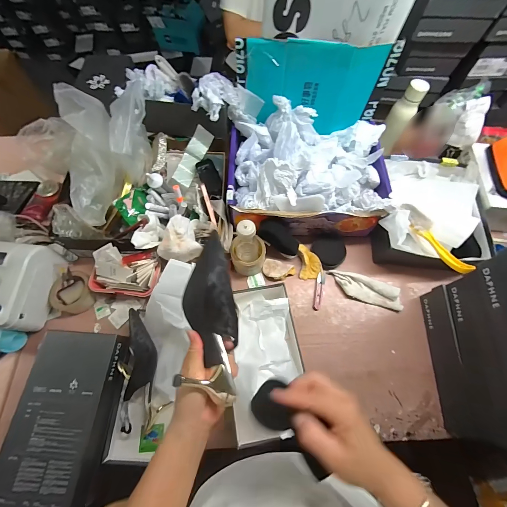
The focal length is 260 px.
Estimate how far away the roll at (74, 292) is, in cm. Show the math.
Edge pixels: (48, 299), (94, 299)
Physical size ≈ 11.9 cm
Size in the image = 94 − 48 = 46 px
Distance from the camera = focal length × physical size ÷ size in the image = 260 × 11.9 ÷ 46 = 67.3 cm
